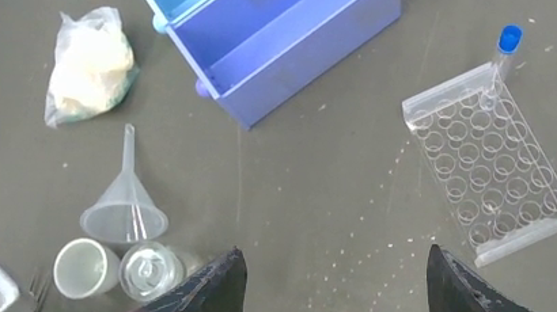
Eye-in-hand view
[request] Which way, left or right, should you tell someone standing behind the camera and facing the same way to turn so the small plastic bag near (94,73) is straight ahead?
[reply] Left.
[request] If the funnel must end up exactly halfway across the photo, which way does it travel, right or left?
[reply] Right.
